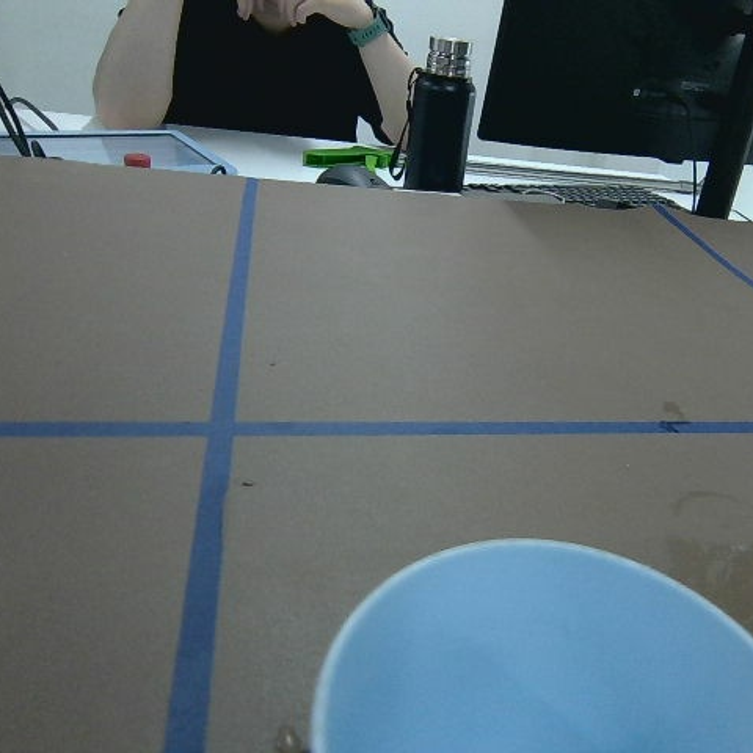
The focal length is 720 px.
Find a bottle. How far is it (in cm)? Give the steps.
Location: (443, 90)
Edges: (412, 111), (471, 118)
Apparent size = sqrt((471 - 412)**2 + (118 - 111)**2) = 59 px
Real size ~ 6.7 cm
Depth = focal length * real size / apparent size = 720 * 6.7 / 59 = 81.8 cm
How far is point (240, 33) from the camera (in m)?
1.18
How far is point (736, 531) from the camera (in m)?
0.30
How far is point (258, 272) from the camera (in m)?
0.46
